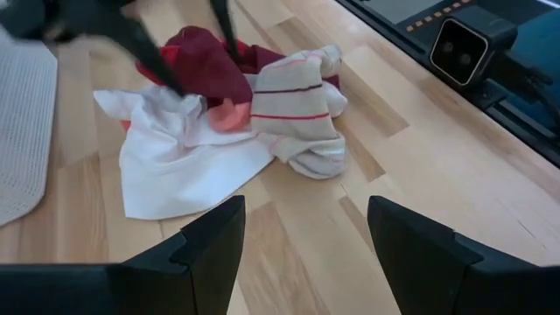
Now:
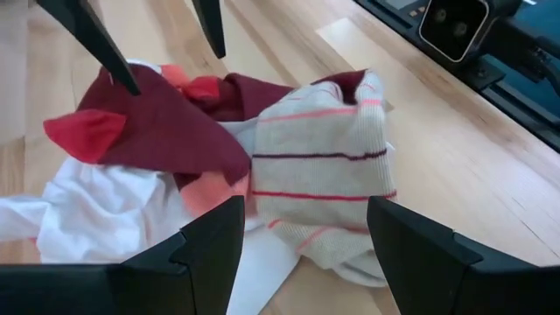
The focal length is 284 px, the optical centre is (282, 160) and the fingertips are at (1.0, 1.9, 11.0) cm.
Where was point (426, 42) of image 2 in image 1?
[436, 67]
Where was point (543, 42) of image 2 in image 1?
[535, 71]
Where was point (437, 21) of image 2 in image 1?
[445, 52]
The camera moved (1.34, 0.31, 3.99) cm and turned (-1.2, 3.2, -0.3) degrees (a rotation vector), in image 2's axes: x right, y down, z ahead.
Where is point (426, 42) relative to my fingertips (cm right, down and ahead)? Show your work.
Match in image 1: (436, 67)
Lens distortion: small
With the camera's turn undone = (436, 67) rotated by (1.2, -3.2, 0.3) degrees = (418, 64)
Parallax in y = 64 - 42 = 22 px
Pixels from centre = 64 - 160 = -96 px
Depth = (focal length * move down - pixels from centre * move ahead) / parallax = (284 * 0.31 - (-96) * 3.99) / 22 = (88.04 - (-383.04)) / 22 = 471.08 / 22 = 21.4 cm
Right of the camera ≈ 11.0 cm
Down from the camera ≈ -9.0 cm
Offset = (right, down, depth) - fingertips = (11.0, -9.0, 21.4) - (1.0, 1.9, 11.0) = (10.0, -10.9, 10.4) cm
Is that point where the fingertips would close? no
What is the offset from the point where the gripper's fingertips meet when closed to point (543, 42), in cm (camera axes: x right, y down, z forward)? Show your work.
Match in image 1: (535, 71)
Lens distortion: small
With the camera's turn undone = (535, 71) rotated by (1.2, -3.2, 0.3) degrees = (510, 70)
Parallax in x = 510 - 543 = -33 px
Pixels from centre = 510 - 282 = 228 px
Depth = (focal length * move right - pixels from centre * move ahead) / parallax = (284 * 1.34 - 228 * 3.99) / (-33) = (380.56 - 909.72) / (-33) = -529.16 / (-33) = 16.0 cm
Right of the camera ≈ 14.9 cm
Down from the camera ≈ -6.7 cm
Offset = (right, down, depth) - fingertips = (14.9, -6.7, 16.0) - (1.0, 1.9, 11.0) = (13.9, -8.6, 5.0) cm
Is that point where the fingertips would close? no
